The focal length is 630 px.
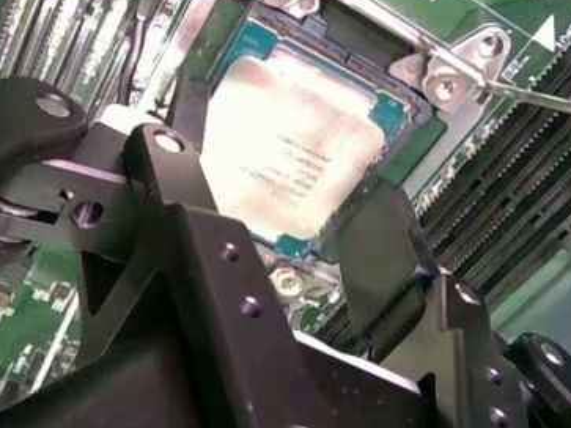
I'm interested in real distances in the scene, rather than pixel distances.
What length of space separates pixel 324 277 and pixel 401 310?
0.063 metres

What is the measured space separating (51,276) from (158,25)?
8.8 cm

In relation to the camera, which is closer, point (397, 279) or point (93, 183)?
point (93, 183)

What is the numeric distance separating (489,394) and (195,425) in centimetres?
4.9

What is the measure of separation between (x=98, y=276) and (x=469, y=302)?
0.228 feet

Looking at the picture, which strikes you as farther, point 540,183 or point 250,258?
point 540,183

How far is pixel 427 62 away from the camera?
0.491ft

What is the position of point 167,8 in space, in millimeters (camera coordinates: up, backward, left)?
(48, -143, 28)

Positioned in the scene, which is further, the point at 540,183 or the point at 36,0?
the point at 540,183

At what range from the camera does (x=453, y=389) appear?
0.313 feet

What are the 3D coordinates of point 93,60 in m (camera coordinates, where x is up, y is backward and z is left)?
(0.037, -0.148, 0.047)

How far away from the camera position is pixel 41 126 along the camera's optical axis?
0.322 ft

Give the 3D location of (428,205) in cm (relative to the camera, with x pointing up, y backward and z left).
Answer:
(0.2, -17.4, -3.9)

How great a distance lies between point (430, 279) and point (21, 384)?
15.8 cm

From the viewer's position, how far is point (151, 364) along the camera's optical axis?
0.241 feet

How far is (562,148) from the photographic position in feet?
0.540

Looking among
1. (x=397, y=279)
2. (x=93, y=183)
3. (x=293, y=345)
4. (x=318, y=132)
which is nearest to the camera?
(x=293, y=345)

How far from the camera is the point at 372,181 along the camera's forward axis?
16.7cm

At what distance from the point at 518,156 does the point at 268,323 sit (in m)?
0.110

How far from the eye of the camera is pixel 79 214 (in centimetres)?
10.8

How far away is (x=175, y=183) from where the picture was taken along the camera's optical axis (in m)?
0.103

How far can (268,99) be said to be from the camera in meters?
0.150

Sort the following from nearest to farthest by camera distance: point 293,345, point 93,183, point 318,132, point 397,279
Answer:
1. point 293,345
2. point 93,183
3. point 397,279
4. point 318,132
